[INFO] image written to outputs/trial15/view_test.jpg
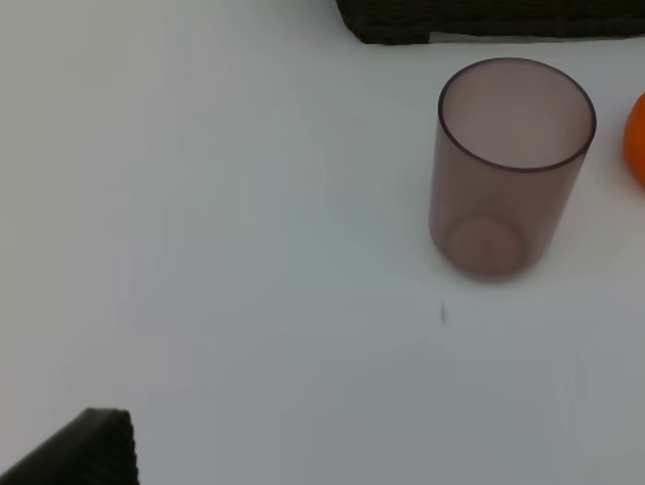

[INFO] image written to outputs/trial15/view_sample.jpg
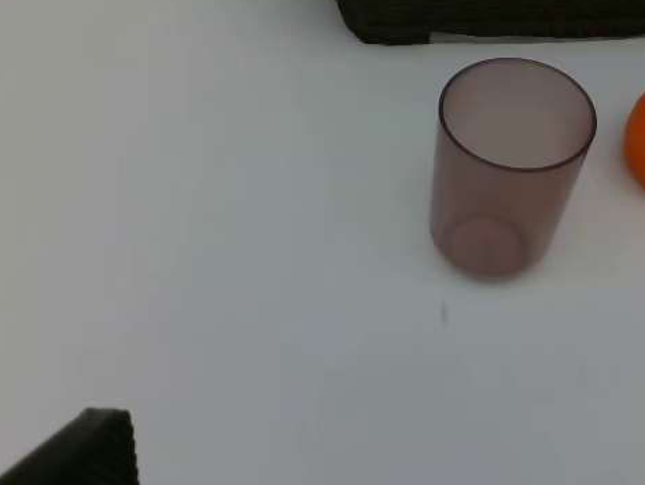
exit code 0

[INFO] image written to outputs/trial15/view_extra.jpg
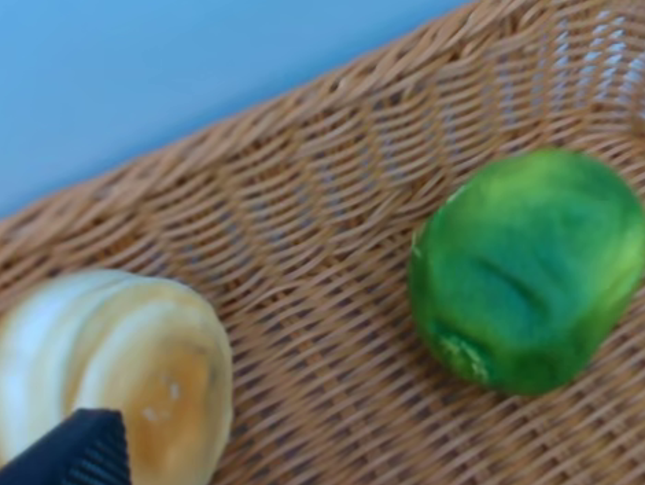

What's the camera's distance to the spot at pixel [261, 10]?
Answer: about 0.276 m
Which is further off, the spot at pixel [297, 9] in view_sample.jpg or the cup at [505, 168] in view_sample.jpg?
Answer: the spot at pixel [297, 9] in view_sample.jpg
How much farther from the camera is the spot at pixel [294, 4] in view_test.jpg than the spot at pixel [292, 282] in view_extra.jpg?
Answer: 0.218 m
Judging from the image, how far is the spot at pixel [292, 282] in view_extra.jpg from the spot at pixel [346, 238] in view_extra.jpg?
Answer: about 0.028 m
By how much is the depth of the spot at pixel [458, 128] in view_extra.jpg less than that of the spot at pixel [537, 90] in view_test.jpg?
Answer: 0.057 m
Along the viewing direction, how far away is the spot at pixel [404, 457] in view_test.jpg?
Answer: about 0.380 m
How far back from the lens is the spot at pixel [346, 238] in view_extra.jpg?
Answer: about 0.334 m
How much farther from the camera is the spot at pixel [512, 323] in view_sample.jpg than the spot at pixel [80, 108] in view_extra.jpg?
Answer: 0.144 m
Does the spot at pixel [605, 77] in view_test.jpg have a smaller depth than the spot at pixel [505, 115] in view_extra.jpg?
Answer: no
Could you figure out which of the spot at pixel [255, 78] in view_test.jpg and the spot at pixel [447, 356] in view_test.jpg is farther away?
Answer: the spot at pixel [255, 78] in view_test.jpg
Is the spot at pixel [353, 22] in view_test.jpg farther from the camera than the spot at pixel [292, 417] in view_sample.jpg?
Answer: yes
